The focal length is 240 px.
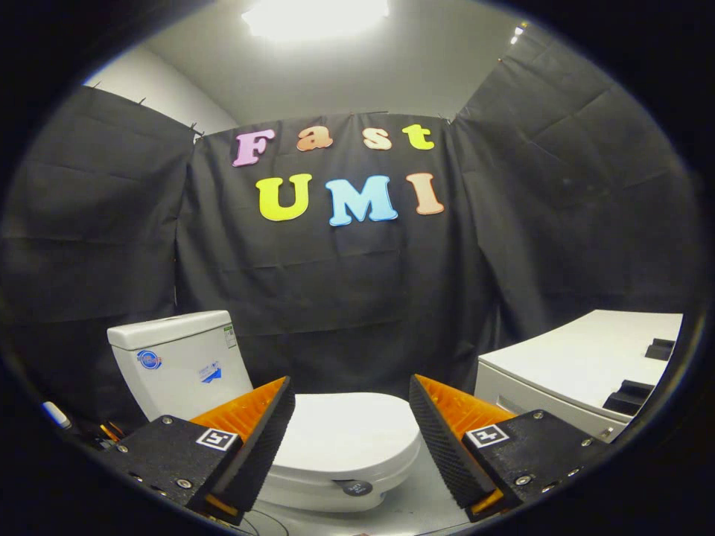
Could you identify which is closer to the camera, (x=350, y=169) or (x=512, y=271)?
(x=512, y=271)

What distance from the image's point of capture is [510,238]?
0.920 m

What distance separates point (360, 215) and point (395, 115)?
1028mm

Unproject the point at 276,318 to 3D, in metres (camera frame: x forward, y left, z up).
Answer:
(1.137, 0.401, -0.287)

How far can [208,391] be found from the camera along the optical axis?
41.7 centimetres

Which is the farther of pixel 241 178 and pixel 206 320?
pixel 241 178

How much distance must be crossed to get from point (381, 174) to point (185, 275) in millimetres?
1266

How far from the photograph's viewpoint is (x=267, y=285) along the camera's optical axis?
116.7 cm

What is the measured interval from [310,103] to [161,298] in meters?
2.862

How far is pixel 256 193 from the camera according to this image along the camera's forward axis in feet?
4.154

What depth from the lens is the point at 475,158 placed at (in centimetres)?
113.3

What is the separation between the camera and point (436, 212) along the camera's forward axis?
1252 millimetres

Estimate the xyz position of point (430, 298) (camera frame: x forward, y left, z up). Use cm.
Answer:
(117.0, -36.2, -17.0)

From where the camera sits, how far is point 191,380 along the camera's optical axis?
0.378 m

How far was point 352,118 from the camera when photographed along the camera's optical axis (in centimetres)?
142.0

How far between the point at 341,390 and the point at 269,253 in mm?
886

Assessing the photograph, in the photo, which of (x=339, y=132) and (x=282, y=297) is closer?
(x=282, y=297)

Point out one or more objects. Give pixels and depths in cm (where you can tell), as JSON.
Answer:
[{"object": "tank", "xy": [178, 360], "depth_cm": 36.6}, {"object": "floor", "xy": [408, 511]}, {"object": "cloth wall", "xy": [348, 298], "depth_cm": 116.1}, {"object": "cabinet", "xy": [573, 372]}, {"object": "toilet", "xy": [344, 432]}]
